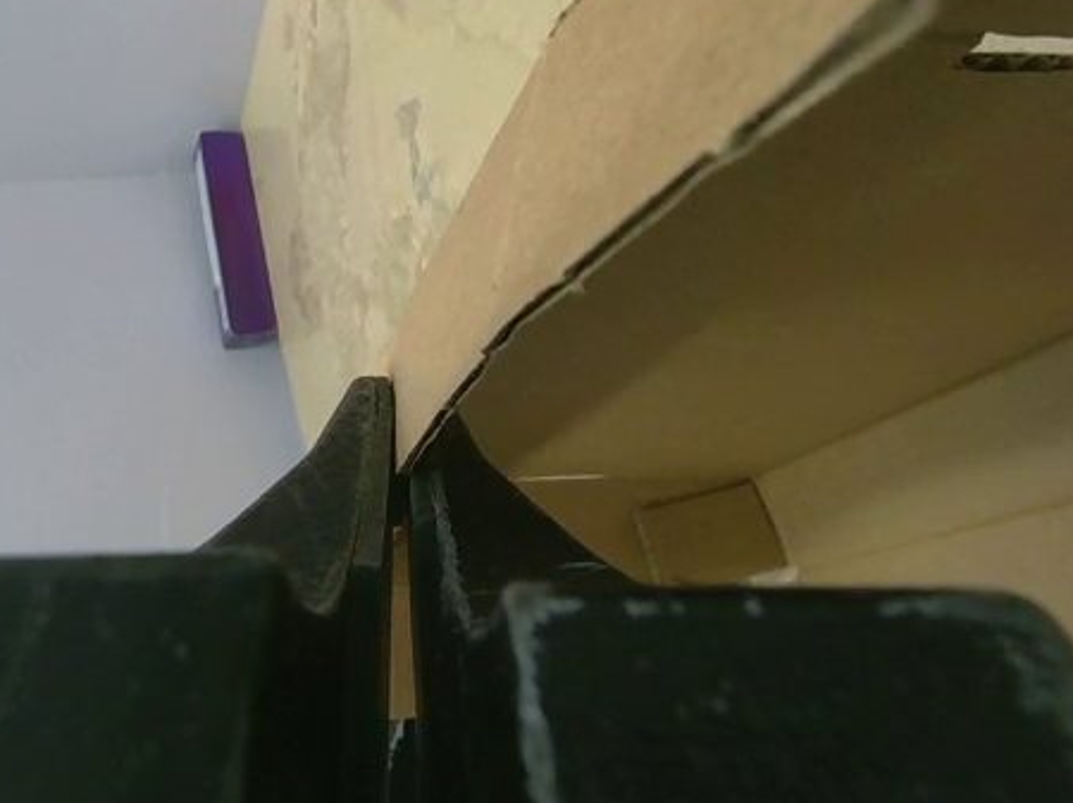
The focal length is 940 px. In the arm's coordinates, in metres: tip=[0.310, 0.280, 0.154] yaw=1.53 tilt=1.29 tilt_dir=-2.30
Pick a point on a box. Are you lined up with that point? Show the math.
Box: pixel (788, 287)
Spot straight below the gripper: (795, 354)
Error right in the picture ≈ 0.014 m
Error up in the picture ≈ 0.017 m
Picture right, in the arm's axes = (cos(yaw), sin(yaw)) = (cos(1.53), sin(1.53)) = (0.041, 0.999)
Picture up, in the arm's axes = (-sin(yaw), cos(yaw)) = (-0.999, 0.041)
Move = error right × picture right + error up × picture up = 0.014 × (0.041, 0.999) + 0.017 × (-0.999, 0.041) = (-0.016, 0.015) m
Target = tip + move = (0.310, 0.280) + (-0.016, 0.015) = (0.294, 0.295) m
Distance to move = √((-0.016)² + 0.015²) = 0.022 m
Lined up (within 0.02 m)? 0.022 ≥ 0.02, so no
